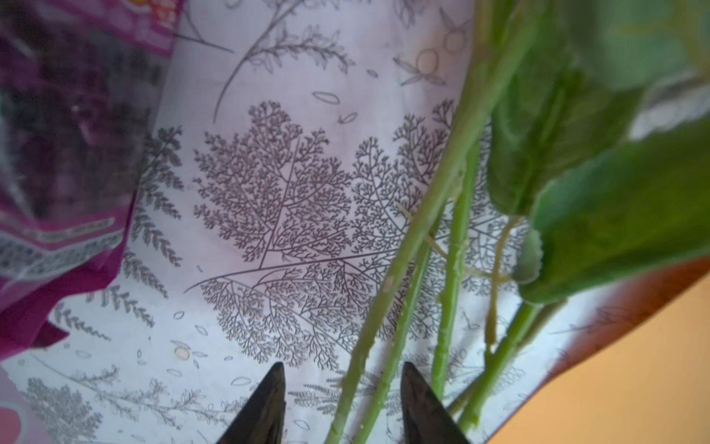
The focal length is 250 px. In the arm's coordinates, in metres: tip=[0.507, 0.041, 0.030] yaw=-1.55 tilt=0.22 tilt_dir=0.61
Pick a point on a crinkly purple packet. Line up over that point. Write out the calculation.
Crinkly purple packet: pixel (57, 154)
Spot straight below the gripper: (347, 345)
Gap right in the image ≈ -0.073 m
Gap up in the image ≈ 0.076 m
Image right, in the arm's axes = (cos(yaw), sin(yaw)) = (cos(-1.55), sin(-1.55)) = (0.021, -1.000)
Image up, in the arm's axes = (-sin(yaw), cos(yaw)) = (1.000, 0.021)
Move = gap right * image right + gap up * image up = -0.073 * (0.021, -1.000) + 0.076 * (1.000, 0.021) = (0.074, 0.075) m
Target = tip + move = (0.507, 0.041) + (0.074, 0.075) = (0.581, 0.116) m
Length of the move = sqrt(0.074^2 + 0.075^2) = 0.105 m
Already lined up (within 0.02 m)? 0.105 >= 0.02, so no
